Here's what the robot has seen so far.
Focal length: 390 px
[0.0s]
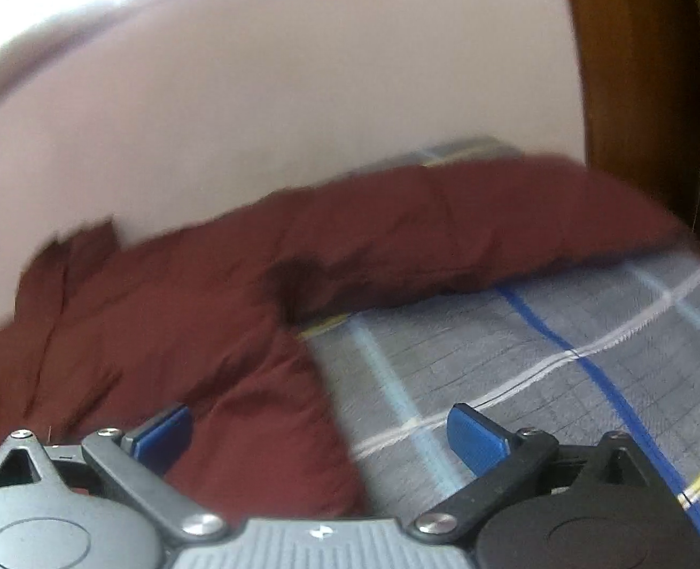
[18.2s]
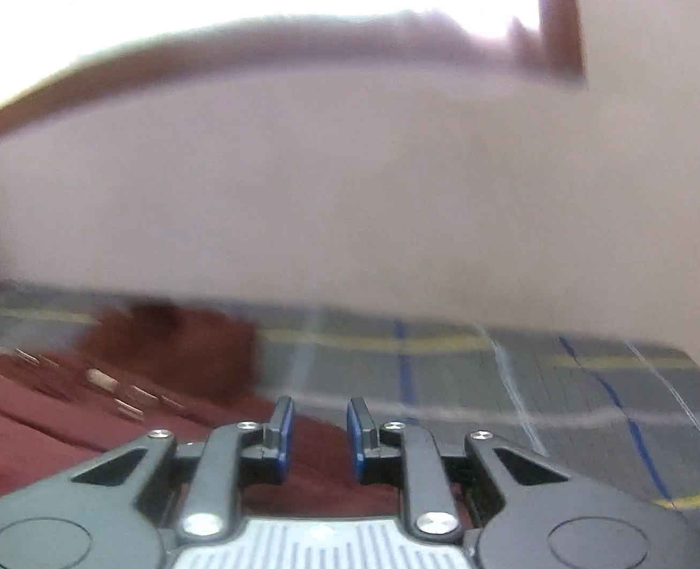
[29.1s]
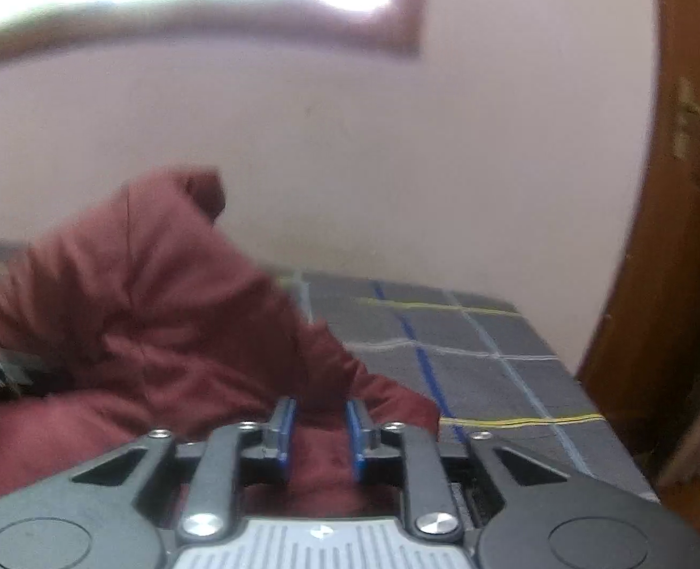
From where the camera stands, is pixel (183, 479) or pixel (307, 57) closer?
pixel (183, 479)
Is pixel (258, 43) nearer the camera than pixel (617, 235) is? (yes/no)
yes
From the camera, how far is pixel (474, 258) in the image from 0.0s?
285 millimetres
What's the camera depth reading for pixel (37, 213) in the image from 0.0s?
495 millimetres
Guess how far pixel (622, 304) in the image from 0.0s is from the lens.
229 millimetres
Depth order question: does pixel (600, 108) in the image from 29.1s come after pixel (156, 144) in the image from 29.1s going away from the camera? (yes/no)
yes
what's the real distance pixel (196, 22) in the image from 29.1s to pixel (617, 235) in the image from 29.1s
895 millimetres
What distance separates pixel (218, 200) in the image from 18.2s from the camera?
566 millimetres
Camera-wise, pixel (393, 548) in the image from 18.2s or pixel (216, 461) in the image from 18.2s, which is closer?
pixel (393, 548) in the image from 18.2s
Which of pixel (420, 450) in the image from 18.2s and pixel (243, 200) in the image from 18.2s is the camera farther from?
pixel (243, 200) in the image from 18.2s
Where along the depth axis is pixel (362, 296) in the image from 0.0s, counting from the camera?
291 millimetres
